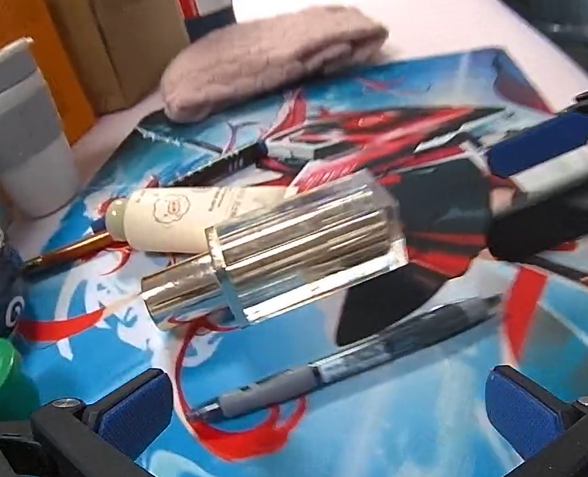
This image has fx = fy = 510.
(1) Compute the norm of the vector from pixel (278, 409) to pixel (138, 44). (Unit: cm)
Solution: Close to 55.0 cm.
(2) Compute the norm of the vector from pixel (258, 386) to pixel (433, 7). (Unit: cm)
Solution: Close to 63.8 cm.
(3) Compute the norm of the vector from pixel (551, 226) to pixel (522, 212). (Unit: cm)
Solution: Close to 1.0 cm.
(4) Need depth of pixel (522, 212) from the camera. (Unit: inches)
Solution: It's 5.5 in away.
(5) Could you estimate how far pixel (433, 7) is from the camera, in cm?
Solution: Depth: 65.2 cm.
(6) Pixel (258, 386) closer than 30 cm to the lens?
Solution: yes
